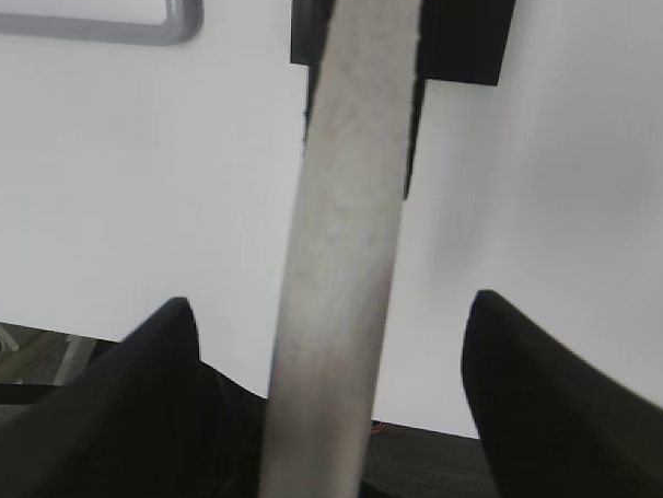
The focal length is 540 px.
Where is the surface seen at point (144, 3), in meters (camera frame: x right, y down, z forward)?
(-0.069, -0.091, 0.199)

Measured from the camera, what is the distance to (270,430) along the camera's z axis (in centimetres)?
9.4

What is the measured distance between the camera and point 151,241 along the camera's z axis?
0.258 meters

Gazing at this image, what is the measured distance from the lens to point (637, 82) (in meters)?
0.189

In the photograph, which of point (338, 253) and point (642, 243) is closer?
point (338, 253)

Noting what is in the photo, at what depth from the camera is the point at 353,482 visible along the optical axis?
0.321ft

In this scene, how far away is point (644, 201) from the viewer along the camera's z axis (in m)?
0.210

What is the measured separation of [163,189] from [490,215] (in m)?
0.144

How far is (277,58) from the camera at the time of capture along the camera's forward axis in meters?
0.205

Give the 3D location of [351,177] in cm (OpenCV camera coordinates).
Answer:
(0.3, -1.0, 7.3)

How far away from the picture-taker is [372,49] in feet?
0.222

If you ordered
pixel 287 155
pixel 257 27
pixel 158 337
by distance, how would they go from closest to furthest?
1. pixel 158 337
2. pixel 257 27
3. pixel 287 155

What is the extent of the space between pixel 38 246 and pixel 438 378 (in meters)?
0.210

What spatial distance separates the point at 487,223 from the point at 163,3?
0.154 meters

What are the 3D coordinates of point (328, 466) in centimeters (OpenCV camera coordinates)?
(0.0, 3.6, 9.2)

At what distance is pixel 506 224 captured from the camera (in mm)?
225

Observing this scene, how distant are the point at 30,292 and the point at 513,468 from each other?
270 millimetres

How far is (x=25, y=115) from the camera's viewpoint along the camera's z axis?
0.234 meters

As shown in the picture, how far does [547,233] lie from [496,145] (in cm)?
4.6

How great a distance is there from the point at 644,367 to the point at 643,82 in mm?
134

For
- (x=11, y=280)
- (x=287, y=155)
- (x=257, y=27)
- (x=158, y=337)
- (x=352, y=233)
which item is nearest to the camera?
(x=352, y=233)

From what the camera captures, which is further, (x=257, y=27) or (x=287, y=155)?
(x=287, y=155)
